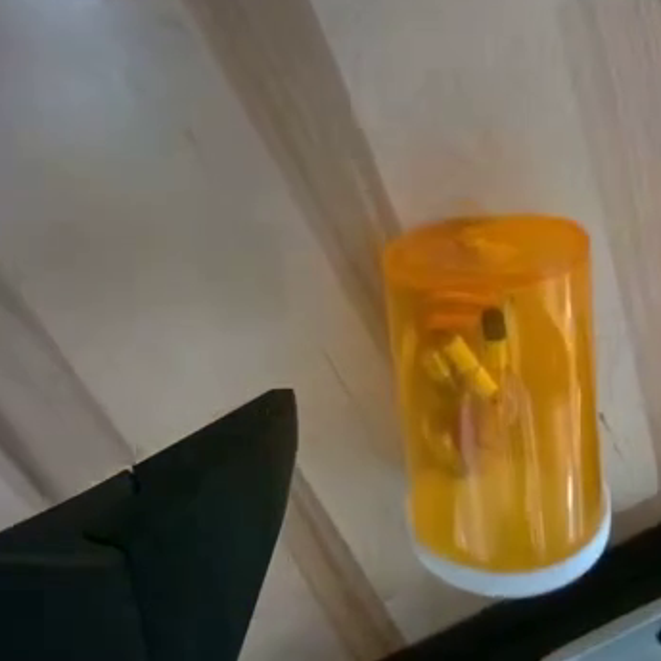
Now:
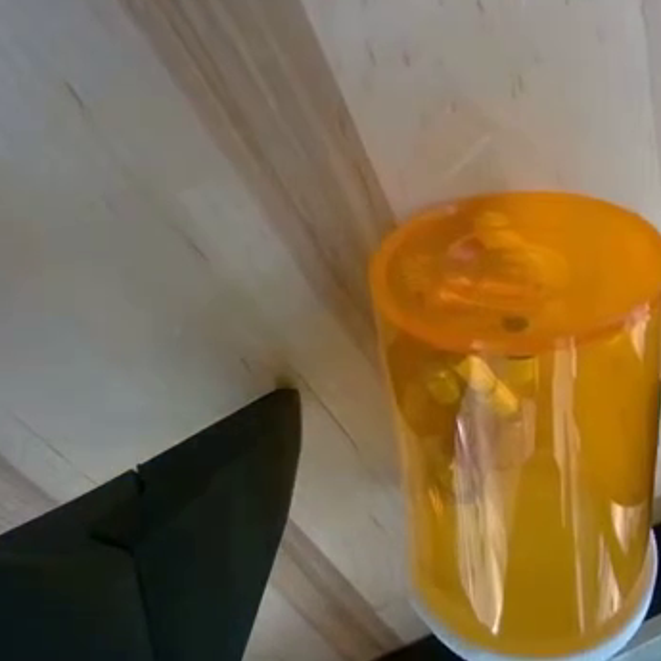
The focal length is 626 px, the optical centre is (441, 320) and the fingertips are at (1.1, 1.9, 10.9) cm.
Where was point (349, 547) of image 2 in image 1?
[362, 529]
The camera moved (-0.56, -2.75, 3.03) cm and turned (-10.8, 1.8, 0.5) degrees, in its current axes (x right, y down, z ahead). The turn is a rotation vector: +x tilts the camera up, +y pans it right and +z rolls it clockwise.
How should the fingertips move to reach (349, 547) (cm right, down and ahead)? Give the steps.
Same point in image 1: (362, 529)
Lens distortion: small
Corrected for the turn = (362, 529) rotated by (10.8, -1.8, -0.5) degrees = (347, 406)
Disparity in y = 406 - 547 = -141 px
Pixels from centre = 406 - 320 = 86 px
Depth = (focal length * move down - pixels from centre * move ahead) / disparity = (626 * (-2.75) - 86 * 3.03) / (-141) = (-1721.5 - 260.58) / (-141) = -1982.08 / (-141) = 14.1 cm
Right of the camera = (x - centre x) * depth / focal length = (349 - 441) * 14.1 / 626 = -2.1 cm
Down from the camera = (y - centre y) * depth / focal length = (547 - 320) * 14.1 / 626 = 5.1 cm
Offset = (right, down, depth) - fingertips = (-2.1, 5.1, 14.1) - (1.1, 1.9, 10.9) = (-3.2, 3.2, 3.2) cm
Would the fingertips close on that exact spot? no
